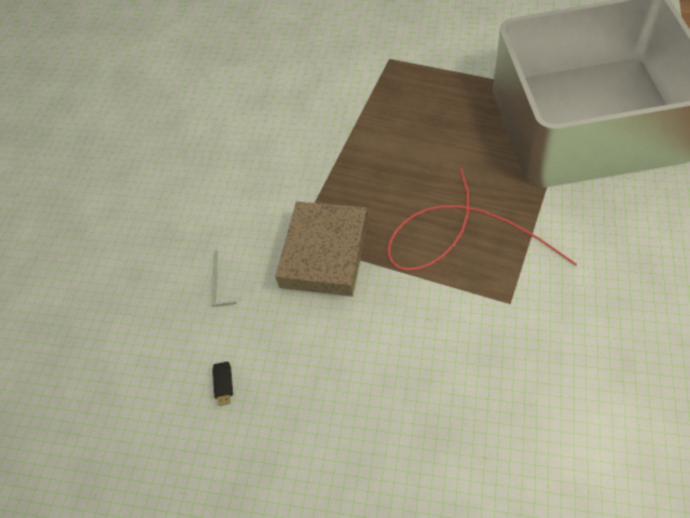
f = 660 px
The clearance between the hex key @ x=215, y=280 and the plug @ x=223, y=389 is 8 cm.
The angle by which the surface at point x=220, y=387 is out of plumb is 88°.
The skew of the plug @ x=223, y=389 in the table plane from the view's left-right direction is 80°.
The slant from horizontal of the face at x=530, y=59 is 90°.
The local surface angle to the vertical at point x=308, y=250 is 90°.
